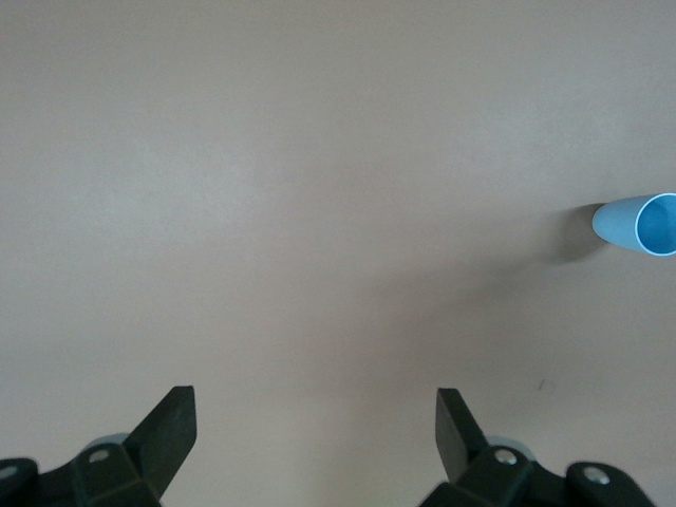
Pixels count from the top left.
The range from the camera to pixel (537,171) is 0.59 m.
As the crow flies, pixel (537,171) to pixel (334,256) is 0.32 m.
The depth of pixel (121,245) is 0.59 m.
